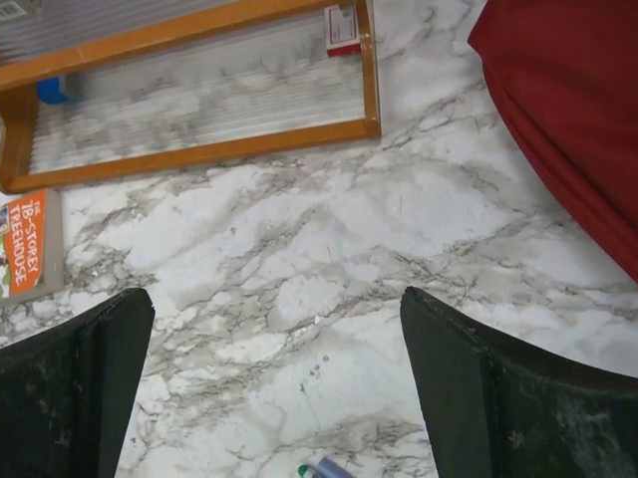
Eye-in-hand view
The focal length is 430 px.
(1) What's the z-distance of point column 633, row 256 from the camera, in centimeters? Leave out the unit.
Solution: 32.5
(2) camera to point column 142, row 59 distance pls
Use centimeters. Leave out the unit.
Solution: 55.6
(3) Give me the depth of point column 363, row 60. Use centimeters. Leave out the unit.
Solution: 42.5
(4) What is the Euclidean distance between point column 458, row 26 and point column 363, row 60, in centimeters? Leave out the unit.
Solution: 11.2
(5) I'd like the distance from the camera to point column 248, row 117. Use centimeters. Leave out the unit.
Solution: 49.1
(6) Point column 522, row 249 and point column 478, row 391: which of them is farther from the lens?
Solution: point column 522, row 249
(7) Please compute the straight-line distance between point column 522, row 249 and point column 248, row 117. Use centimeters. Leave out the unit.
Solution: 31.5
